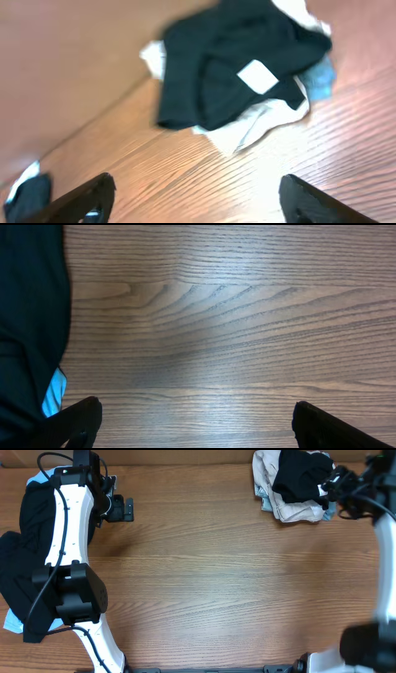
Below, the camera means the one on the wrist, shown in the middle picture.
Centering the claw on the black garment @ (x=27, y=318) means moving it 166mm to the left and 3mm up.
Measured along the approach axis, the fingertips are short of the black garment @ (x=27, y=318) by 111mm.
